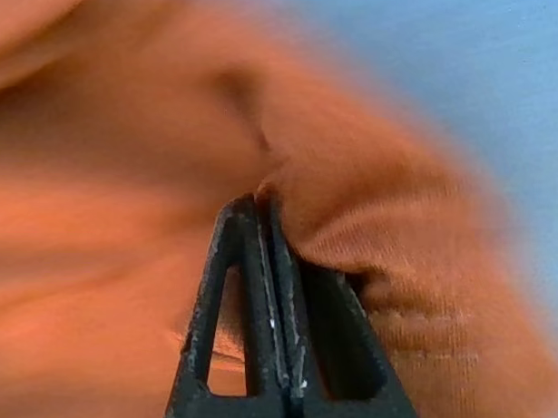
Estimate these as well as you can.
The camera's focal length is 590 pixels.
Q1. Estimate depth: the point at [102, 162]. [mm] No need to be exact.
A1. Approximately 130 millimetres

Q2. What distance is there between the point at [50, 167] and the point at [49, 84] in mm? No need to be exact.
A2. Approximately 19 millimetres

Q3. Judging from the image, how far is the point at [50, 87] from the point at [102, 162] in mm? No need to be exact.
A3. Approximately 21 millimetres

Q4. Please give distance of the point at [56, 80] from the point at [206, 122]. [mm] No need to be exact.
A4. Approximately 35 millimetres

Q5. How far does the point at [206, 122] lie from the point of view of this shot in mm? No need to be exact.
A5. Approximately 132 millimetres

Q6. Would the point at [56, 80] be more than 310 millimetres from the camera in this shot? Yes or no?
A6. No

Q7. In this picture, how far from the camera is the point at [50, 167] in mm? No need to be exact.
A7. Approximately 129 millimetres

